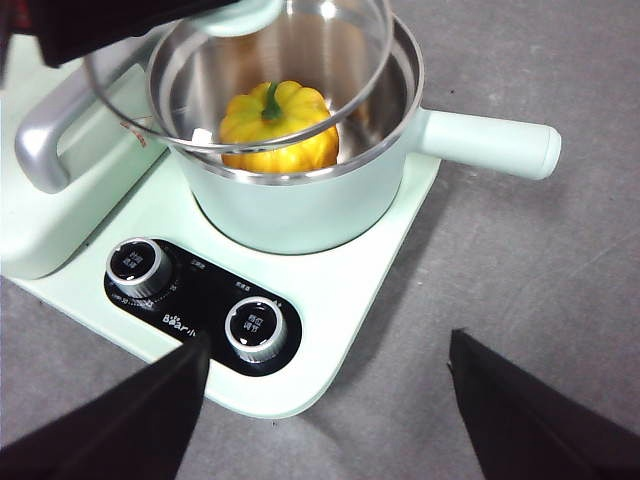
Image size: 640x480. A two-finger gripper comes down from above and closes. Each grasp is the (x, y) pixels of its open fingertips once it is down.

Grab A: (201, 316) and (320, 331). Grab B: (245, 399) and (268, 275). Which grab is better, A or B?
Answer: A

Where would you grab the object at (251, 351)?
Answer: [[255, 374], [265, 295]]

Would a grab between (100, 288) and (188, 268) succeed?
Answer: No

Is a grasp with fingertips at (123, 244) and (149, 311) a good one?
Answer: Yes

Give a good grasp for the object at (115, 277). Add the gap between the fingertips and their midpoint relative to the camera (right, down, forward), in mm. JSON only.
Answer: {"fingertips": [[119, 231], [182, 309]], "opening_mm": 74, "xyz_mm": [-113, 19, 286]}

